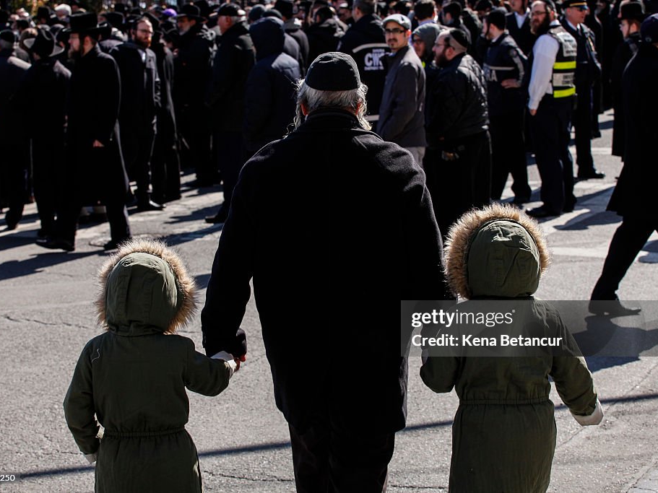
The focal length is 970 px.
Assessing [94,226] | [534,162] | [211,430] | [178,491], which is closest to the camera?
[178,491]

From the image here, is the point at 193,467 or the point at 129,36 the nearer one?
the point at 193,467

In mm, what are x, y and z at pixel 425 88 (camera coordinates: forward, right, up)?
(8297, 821, 1352)

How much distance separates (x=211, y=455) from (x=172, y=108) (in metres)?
7.32

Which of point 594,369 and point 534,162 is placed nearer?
point 594,369

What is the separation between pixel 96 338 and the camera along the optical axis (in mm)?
3293

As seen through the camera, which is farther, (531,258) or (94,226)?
(94,226)

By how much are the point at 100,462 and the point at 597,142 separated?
12.3 meters

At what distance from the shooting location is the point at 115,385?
320cm

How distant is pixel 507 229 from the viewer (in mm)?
3291

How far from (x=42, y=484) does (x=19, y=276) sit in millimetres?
4297

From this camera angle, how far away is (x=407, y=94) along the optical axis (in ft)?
26.4

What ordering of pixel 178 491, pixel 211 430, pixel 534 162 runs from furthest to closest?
pixel 534 162 > pixel 211 430 > pixel 178 491

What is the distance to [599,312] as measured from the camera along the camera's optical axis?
6.43 metres

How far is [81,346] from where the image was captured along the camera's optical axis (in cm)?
635

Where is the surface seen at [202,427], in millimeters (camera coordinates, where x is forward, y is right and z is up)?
(5031, -655, -939)

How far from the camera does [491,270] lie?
324cm

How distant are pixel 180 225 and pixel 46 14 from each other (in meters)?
6.73

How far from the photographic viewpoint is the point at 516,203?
10.5m

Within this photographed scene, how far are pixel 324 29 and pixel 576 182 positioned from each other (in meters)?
3.98

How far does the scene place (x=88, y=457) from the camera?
11.0ft

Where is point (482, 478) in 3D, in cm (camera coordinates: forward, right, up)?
(320, 50, -76)

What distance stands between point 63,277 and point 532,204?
5.02m
